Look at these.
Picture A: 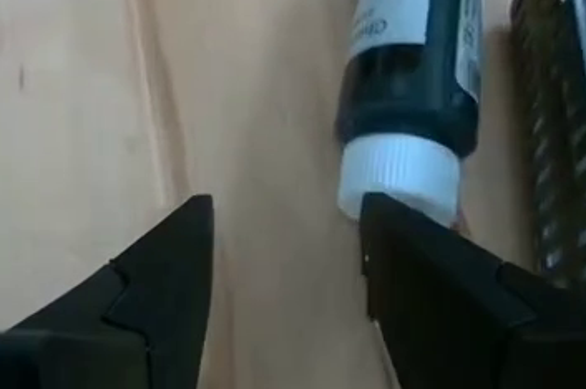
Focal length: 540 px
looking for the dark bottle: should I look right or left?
right

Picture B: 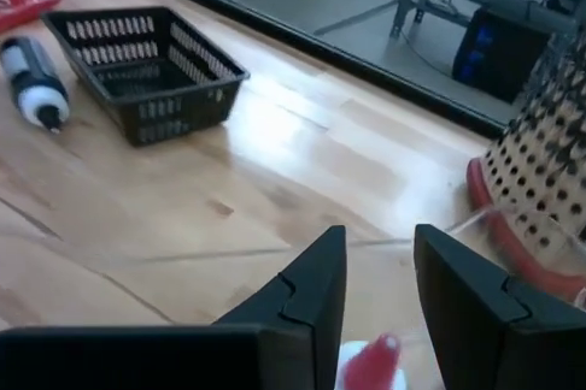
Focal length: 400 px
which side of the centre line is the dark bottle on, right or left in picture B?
left

